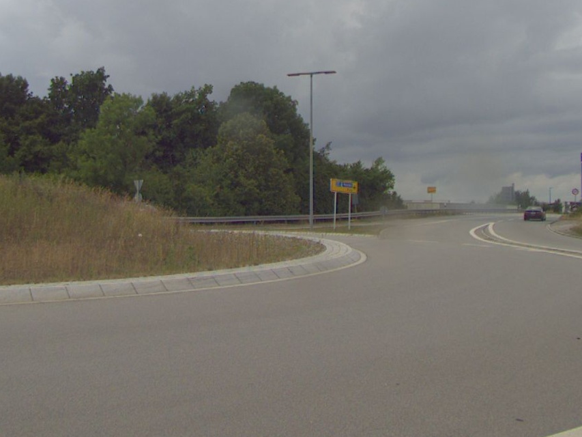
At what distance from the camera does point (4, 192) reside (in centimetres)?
1660

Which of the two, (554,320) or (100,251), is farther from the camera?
(100,251)

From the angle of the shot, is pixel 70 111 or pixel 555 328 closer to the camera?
pixel 555 328

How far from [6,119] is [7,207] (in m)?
47.3

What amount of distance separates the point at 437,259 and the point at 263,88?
5373cm

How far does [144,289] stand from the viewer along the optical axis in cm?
960

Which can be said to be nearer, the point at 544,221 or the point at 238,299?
the point at 238,299

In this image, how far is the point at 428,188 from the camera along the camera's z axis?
7782 cm

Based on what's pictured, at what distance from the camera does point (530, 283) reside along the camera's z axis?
12415 millimetres

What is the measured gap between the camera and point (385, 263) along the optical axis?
1466cm

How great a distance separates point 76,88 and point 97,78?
2394 millimetres

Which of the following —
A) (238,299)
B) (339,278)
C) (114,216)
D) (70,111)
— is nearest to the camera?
(238,299)

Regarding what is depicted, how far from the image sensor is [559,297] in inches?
426

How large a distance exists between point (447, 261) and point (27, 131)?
5099 centimetres

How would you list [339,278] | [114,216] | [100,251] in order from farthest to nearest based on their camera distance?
1. [114,216]
2. [100,251]
3. [339,278]

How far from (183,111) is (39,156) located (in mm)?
13679

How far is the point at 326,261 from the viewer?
46.0 feet

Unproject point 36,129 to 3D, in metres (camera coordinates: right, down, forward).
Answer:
(-23.74, -7.92, 59.63)

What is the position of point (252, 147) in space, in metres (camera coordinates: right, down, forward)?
(-3.04, -5.29, 52.66)

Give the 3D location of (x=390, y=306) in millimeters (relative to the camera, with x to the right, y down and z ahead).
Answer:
(1237, 1077, 9197)

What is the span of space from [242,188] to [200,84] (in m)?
18.1

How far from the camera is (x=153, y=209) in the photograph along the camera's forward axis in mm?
17995

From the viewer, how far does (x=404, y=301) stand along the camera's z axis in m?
9.64
